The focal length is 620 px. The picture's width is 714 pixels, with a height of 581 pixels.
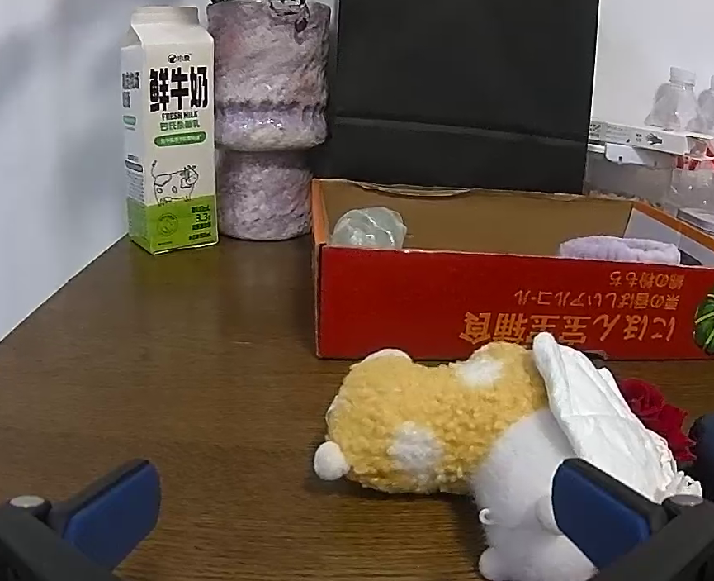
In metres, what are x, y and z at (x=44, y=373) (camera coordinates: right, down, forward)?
(-0.189, 0.049, 0.338)

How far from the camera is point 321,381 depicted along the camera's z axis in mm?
351

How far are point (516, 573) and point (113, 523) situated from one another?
0.469 feet

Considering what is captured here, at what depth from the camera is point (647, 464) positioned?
0.203m

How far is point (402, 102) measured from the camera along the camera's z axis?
0.576 meters

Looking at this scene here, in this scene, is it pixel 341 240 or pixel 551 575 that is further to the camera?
pixel 341 240

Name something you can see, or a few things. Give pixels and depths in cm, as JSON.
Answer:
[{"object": "milk carton", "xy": [170, 134], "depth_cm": 53.6}, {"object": "yellow-and-white plush toy", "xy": [444, 422], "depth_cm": 23.5}, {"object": "red cardboard box", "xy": [522, 300], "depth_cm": 36.6}, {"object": "black paper bag", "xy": [462, 59], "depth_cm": 56.2}]

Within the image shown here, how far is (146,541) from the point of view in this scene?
0.718 feet

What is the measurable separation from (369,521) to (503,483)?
0.062 m

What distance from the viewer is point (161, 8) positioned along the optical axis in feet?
1.719

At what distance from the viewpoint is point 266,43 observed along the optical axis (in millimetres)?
541

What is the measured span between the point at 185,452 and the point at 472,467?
13.5 centimetres

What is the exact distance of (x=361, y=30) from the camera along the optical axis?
55.5 centimetres

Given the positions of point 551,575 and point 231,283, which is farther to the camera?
point 231,283

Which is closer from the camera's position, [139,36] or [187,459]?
[187,459]

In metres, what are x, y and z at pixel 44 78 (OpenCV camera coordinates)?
(-0.389, -0.267, 0.667)

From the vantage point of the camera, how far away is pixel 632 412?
0.263 meters

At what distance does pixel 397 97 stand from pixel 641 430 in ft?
1.408
